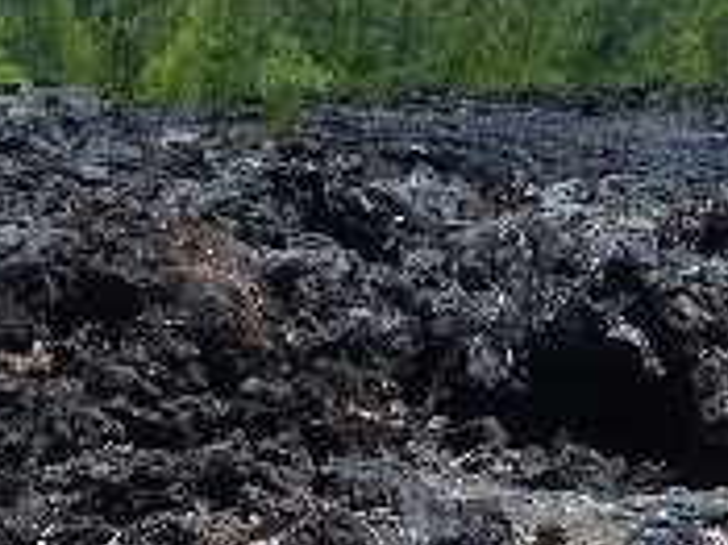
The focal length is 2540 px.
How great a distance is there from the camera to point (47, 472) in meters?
5.15

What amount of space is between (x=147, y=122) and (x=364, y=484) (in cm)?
649

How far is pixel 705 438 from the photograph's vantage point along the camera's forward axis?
5540 millimetres

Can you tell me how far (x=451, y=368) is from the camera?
5.93m

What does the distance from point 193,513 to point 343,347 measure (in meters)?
1.26

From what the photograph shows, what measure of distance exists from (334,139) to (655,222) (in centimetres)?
251

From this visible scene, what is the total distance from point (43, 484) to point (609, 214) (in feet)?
12.0

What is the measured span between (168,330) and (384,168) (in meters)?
3.26

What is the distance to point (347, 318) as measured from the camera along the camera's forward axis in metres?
6.21

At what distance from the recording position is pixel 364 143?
10.2 m

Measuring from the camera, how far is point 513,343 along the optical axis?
598cm

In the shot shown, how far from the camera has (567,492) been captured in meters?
5.31

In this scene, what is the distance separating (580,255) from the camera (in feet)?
23.2

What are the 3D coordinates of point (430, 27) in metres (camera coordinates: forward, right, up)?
(23.47, 0.61, 2.26)

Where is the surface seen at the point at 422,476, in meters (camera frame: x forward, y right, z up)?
(5.34, 0.12, -0.43)

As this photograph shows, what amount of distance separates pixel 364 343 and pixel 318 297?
36 centimetres

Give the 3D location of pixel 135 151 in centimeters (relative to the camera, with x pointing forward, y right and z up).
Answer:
(955, -86, 45)

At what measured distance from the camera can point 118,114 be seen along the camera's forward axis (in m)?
12.2
